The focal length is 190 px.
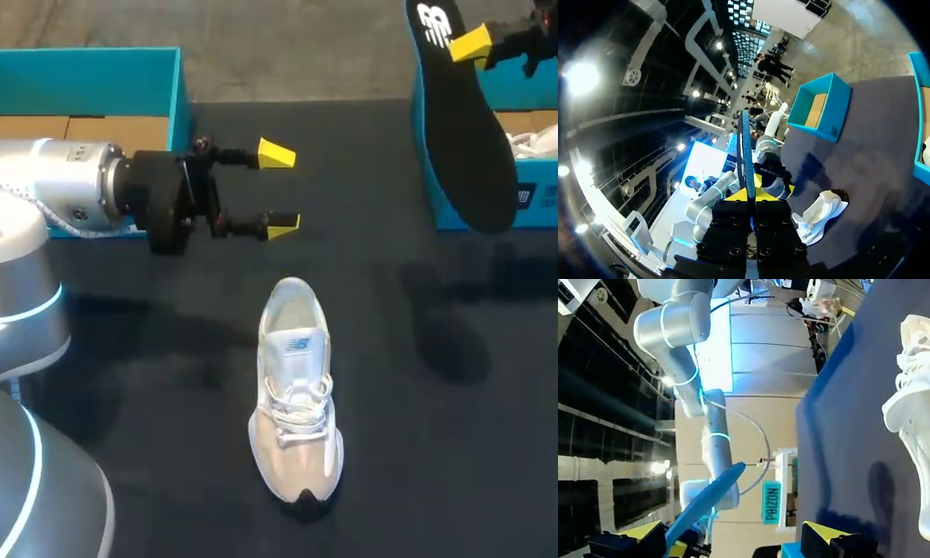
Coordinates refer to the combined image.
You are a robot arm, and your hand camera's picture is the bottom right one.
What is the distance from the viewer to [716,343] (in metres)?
1.838

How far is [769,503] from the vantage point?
1.657 m

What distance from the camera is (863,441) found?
394 millimetres

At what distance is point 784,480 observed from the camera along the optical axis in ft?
5.536

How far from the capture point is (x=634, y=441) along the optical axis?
14.599 ft

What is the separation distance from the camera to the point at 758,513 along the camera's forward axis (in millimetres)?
2175

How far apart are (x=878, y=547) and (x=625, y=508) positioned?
17.192ft

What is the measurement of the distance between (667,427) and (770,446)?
4.308 m

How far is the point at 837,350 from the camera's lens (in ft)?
1.715

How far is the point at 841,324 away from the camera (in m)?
1.751

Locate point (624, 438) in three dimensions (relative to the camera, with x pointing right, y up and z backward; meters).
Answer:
(-2.986, -0.388, -4.098)

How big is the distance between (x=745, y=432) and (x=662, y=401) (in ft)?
14.535

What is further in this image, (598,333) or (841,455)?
(598,333)

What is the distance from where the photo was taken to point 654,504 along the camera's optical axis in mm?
4959

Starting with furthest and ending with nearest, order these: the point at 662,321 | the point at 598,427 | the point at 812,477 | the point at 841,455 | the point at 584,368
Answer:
the point at 598,427 > the point at 584,368 > the point at 812,477 > the point at 841,455 > the point at 662,321

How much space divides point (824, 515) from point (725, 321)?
183.0 cm

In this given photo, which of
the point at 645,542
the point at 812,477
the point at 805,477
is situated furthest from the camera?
the point at 805,477

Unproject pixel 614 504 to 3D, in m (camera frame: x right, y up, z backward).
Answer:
(-3.128, -1.950, -3.454)

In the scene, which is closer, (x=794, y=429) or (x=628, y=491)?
(x=794, y=429)

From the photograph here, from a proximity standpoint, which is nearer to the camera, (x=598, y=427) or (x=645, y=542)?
(x=645, y=542)

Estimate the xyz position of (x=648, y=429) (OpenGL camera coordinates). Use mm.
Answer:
(-2752, -235, -5057)

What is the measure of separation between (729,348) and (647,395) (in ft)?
13.444

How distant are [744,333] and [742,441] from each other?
1481 millimetres
